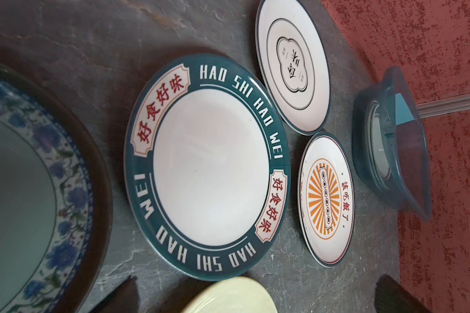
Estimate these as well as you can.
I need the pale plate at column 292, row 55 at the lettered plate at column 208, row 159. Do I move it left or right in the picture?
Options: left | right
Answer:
left
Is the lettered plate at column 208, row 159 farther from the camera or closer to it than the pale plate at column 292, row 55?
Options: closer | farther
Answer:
closer
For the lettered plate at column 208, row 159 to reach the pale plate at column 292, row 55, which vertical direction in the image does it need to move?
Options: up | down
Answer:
up
